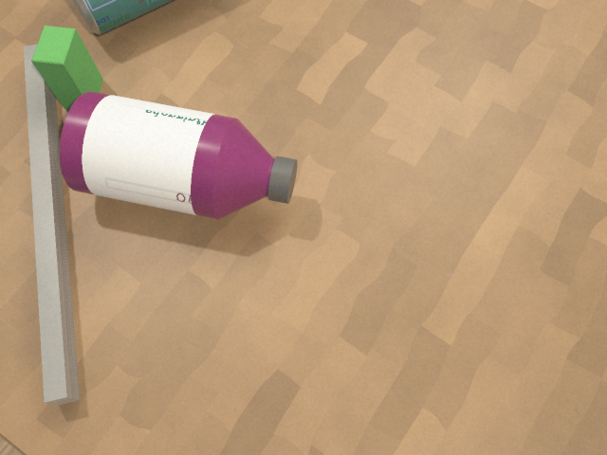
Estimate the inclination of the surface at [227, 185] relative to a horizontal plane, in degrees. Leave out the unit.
56
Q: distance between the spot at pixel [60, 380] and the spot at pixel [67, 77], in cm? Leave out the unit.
20.5
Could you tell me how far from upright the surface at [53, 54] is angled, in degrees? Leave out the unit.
90
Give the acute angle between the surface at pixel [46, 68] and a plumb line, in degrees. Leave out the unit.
0
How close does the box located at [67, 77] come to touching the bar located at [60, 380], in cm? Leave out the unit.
0.6
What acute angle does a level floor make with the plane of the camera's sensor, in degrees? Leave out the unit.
21
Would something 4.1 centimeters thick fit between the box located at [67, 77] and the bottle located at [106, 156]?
No.
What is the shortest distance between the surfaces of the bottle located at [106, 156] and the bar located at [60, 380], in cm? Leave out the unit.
1.7
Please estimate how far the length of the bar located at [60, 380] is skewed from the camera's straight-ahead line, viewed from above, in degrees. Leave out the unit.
12
